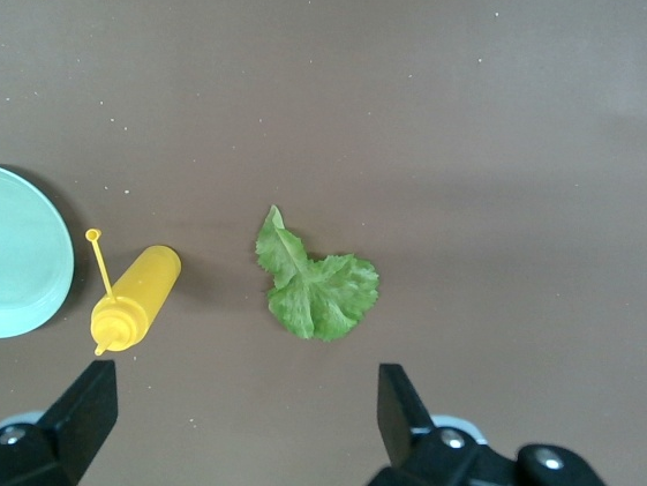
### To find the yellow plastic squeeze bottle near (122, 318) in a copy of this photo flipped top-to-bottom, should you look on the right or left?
left

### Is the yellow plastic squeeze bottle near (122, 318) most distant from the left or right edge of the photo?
right

